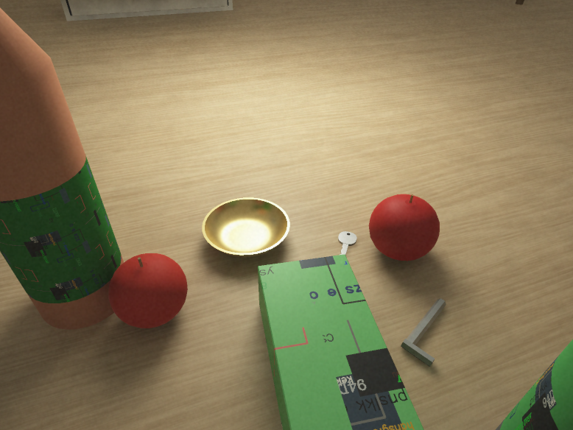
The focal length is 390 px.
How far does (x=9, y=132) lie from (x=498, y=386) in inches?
16.64

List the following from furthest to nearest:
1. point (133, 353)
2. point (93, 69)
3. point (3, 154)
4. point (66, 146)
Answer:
point (93, 69), point (133, 353), point (66, 146), point (3, 154)

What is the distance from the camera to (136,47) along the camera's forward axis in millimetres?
1055

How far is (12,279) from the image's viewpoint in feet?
1.37

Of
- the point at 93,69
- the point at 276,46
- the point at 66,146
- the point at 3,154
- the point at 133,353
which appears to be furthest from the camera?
the point at 276,46

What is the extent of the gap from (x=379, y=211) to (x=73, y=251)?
30.1 cm

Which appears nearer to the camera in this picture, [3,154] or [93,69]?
[3,154]

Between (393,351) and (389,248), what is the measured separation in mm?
109

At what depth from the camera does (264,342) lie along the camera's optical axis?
365 millimetres

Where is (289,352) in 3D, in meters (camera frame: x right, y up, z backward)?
(0.003, -0.104, -0.293)

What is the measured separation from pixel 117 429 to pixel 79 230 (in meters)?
0.16

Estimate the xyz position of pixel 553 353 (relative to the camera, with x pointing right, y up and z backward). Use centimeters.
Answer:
(24.8, -12.8, -36.1)

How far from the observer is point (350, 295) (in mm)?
336

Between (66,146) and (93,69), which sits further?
(93,69)

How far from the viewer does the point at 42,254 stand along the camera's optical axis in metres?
0.31

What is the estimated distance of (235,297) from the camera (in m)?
0.40

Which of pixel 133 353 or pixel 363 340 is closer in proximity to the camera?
pixel 363 340

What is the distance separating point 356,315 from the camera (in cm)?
32.0

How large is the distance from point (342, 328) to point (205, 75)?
757 mm

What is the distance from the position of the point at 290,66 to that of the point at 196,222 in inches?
23.91

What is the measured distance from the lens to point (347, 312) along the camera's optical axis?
0.32m

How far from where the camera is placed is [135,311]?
336 millimetres

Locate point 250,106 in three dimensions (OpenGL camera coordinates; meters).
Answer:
(-0.071, 0.216, -0.772)
